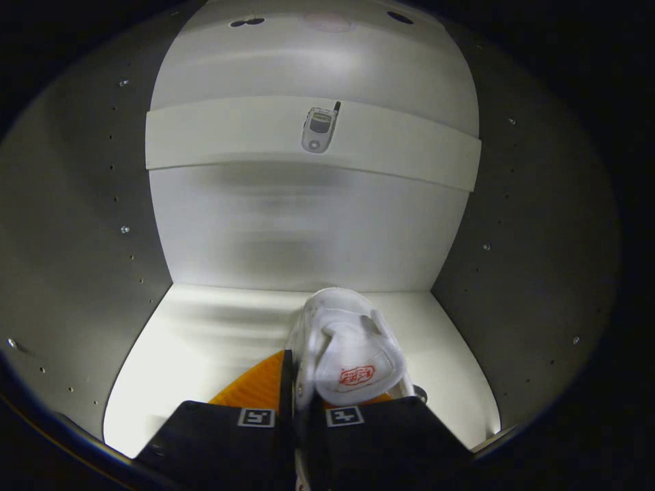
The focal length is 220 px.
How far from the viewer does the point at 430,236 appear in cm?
24.4

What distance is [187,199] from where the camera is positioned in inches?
7.30

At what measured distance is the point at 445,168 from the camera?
7.87 inches

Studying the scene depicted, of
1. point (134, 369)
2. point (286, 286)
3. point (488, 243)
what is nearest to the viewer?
point (134, 369)

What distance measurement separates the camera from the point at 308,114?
0.162 metres

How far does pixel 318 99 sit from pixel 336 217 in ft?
0.432

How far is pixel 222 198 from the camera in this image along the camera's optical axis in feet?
0.628

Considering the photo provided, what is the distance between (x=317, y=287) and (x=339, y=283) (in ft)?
0.087

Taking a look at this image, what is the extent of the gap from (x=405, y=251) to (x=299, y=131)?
184mm

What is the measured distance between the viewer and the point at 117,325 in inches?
4.65

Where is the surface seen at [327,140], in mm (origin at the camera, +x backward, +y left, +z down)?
(-177, -2, -105)

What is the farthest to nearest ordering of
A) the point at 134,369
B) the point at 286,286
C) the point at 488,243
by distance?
the point at 286,286
the point at 488,243
the point at 134,369

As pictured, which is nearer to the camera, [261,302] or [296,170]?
[296,170]

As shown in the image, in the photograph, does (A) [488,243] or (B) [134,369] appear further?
(A) [488,243]

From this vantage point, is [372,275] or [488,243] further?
[372,275]

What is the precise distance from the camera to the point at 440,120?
172mm

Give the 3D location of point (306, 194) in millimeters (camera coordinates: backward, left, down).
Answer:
(-202, 19, -54)

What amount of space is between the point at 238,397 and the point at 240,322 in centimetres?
13.9

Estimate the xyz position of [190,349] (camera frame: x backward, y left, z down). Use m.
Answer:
(-0.155, 0.123, 0.109)

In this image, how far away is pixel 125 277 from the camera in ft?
0.462

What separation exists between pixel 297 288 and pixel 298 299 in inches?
0.61

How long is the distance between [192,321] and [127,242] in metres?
0.114

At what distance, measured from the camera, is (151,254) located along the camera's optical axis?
18.7cm
